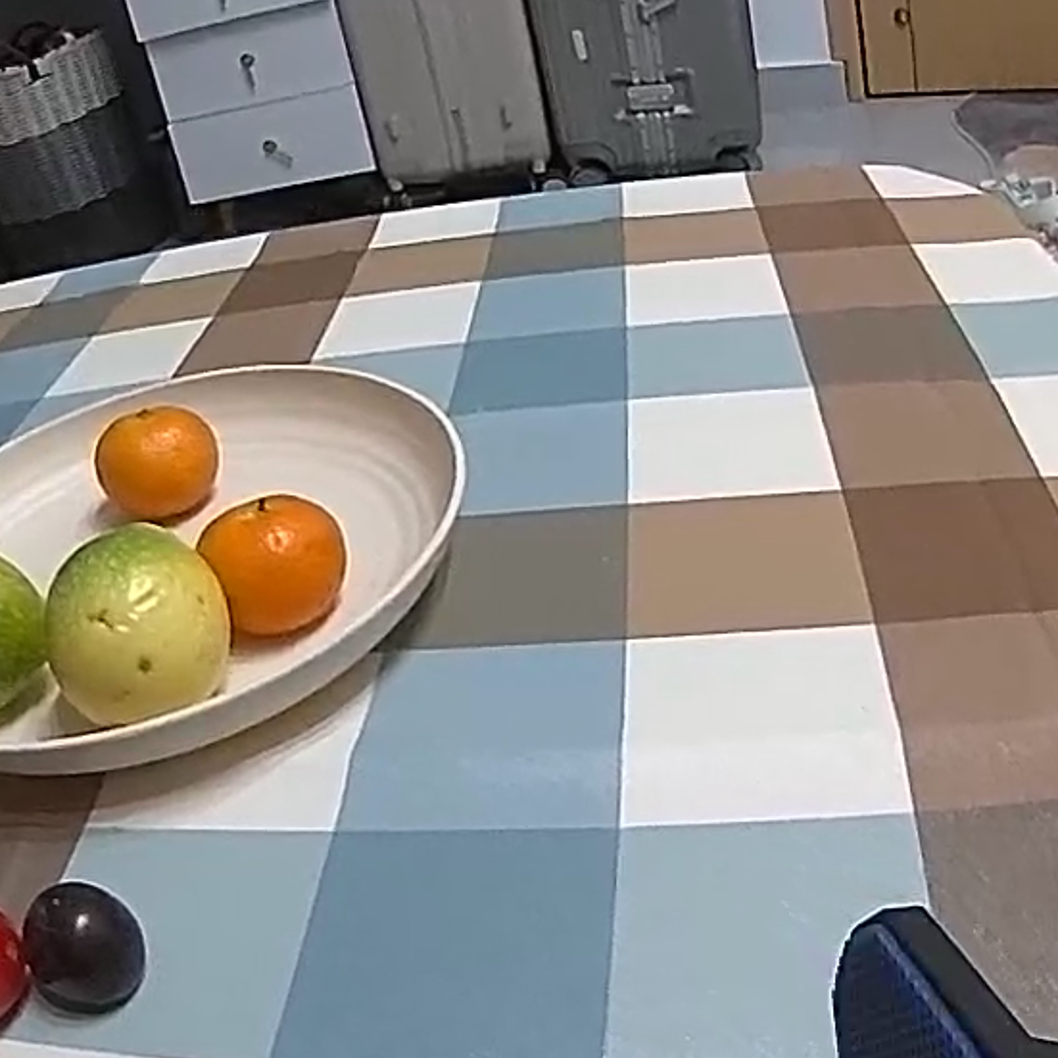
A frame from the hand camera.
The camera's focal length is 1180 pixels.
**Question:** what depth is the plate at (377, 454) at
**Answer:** approx. 38.7 cm

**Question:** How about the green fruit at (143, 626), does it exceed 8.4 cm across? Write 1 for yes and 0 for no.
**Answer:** 0

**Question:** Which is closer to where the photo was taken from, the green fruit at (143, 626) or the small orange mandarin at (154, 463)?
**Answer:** the green fruit

